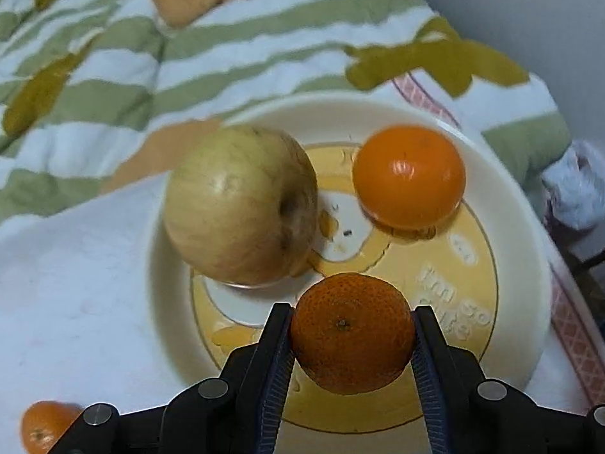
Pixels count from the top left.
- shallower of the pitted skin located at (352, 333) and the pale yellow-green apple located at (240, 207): the pitted skin
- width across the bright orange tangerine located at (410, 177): 2 inches
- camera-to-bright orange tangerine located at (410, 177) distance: 7 inches
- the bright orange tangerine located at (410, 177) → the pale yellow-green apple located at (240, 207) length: 3 inches
